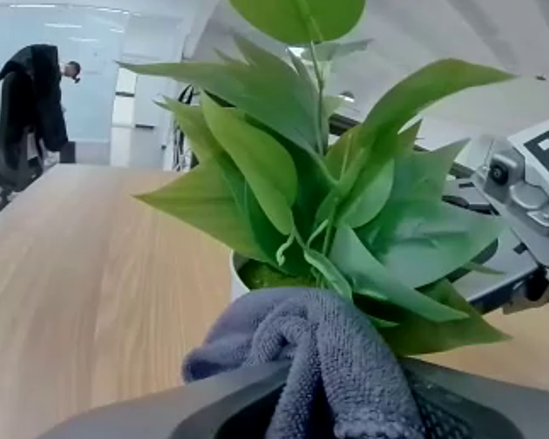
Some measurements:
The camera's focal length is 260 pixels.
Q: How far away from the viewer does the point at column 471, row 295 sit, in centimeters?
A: approximately 11.8 centimeters
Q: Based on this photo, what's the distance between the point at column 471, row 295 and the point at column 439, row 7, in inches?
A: approximately 200.3 inches
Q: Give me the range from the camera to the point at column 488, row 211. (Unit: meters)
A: approximately 0.145 meters
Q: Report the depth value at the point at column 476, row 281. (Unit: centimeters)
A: approximately 12.0 centimeters
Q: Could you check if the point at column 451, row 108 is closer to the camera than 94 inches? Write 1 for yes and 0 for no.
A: 0
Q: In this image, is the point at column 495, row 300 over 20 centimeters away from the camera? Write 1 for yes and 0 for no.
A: 0
